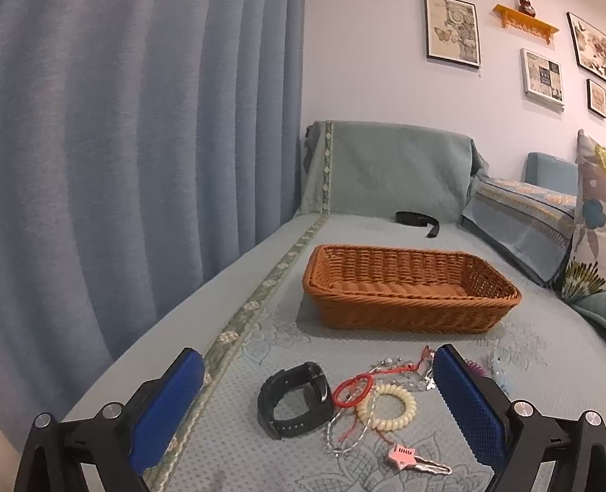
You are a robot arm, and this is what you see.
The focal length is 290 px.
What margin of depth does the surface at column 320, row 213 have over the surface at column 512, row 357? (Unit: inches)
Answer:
40.0 inches
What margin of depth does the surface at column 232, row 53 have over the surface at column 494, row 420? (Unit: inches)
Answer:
21.7 inches
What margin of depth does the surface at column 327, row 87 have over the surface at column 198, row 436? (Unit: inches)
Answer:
45.0 inches
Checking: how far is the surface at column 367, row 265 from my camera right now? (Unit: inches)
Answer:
18.6 inches
